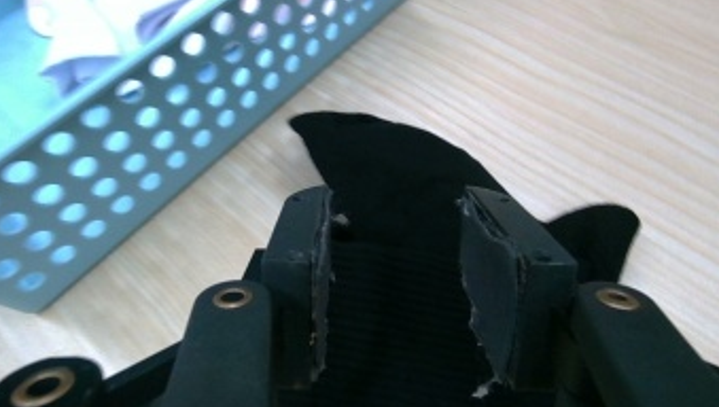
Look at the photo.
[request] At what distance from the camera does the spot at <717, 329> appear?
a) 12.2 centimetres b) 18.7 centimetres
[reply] b) 18.7 centimetres
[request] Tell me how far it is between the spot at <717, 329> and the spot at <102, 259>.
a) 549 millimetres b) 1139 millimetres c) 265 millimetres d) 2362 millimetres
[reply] c) 265 millimetres
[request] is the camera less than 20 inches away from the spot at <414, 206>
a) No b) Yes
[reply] b) Yes
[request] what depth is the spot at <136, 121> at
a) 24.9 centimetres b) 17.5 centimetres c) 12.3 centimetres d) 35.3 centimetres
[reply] b) 17.5 centimetres
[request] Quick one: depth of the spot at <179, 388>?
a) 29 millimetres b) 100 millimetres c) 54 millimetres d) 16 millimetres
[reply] c) 54 millimetres
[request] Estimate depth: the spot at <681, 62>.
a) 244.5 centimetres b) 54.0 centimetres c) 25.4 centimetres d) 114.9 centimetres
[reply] c) 25.4 centimetres
